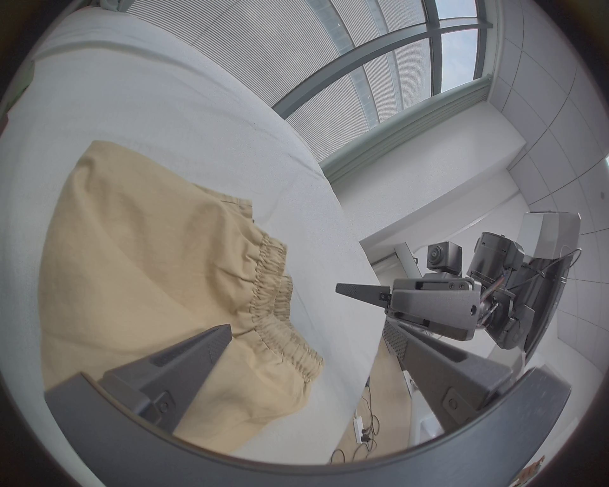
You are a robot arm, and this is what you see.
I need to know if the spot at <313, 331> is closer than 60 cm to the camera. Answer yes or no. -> yes
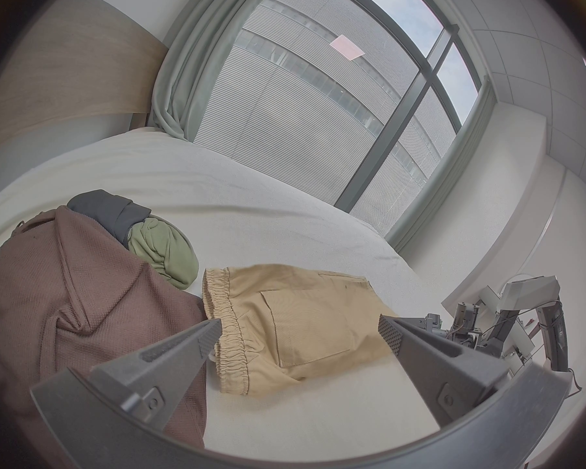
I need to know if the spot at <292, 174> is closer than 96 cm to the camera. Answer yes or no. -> no
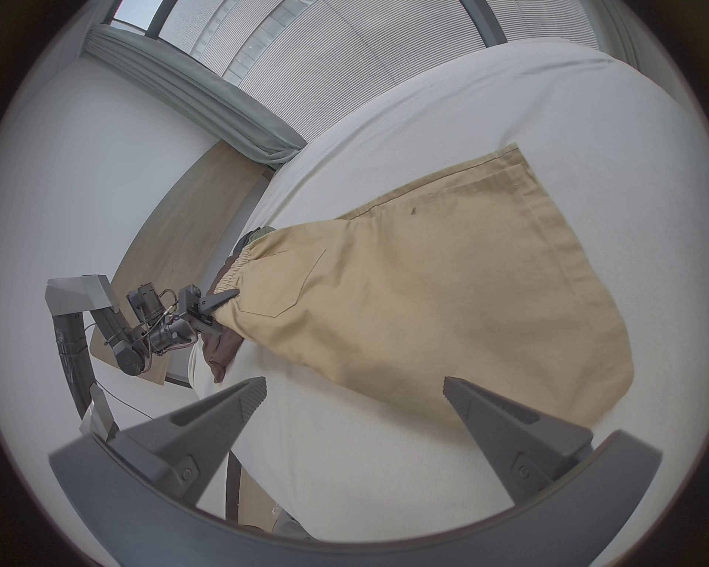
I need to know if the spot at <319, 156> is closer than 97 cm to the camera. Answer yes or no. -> yes
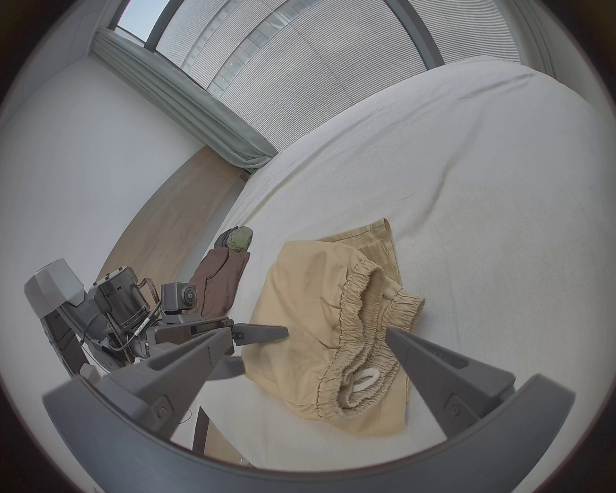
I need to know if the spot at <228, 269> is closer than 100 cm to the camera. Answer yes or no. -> yes
